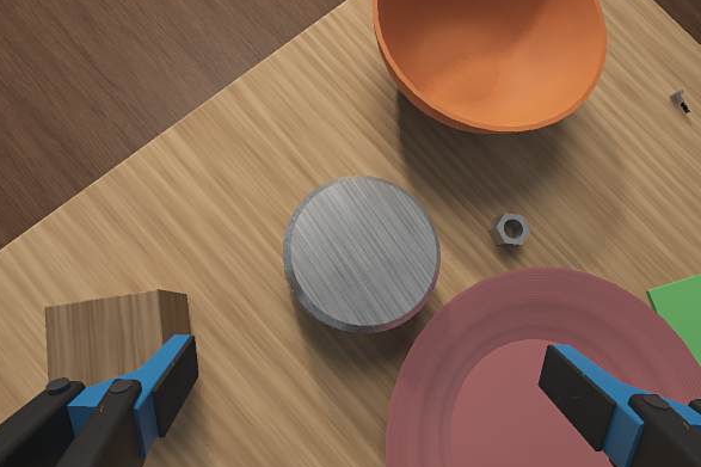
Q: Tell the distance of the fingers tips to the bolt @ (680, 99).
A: ~12.6in
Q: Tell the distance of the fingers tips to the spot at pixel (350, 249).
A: ~3.1in
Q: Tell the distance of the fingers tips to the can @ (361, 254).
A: ~3.0in
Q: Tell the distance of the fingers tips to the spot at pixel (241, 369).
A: ~4.4in
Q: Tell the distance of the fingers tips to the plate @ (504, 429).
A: ~5.8in
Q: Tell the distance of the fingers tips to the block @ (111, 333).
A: ~4.4in
